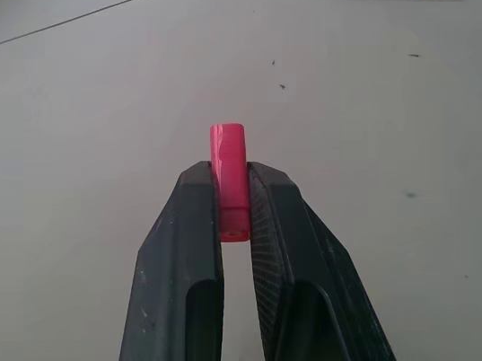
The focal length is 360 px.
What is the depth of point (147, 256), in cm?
6.6
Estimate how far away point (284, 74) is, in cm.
17.1
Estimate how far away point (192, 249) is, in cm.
6.4
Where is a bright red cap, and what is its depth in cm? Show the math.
Pixel: (226, 136)
Opposite edges: (225, 124), (235, 241)
Size in the image = √((235 - 225)² + (241 - 124)²) = 117 px
Real size ≈ 3.1 cm
Depth = focal length × real size / size in the image = 360 × 3.1 / 117 = 9.5 cm
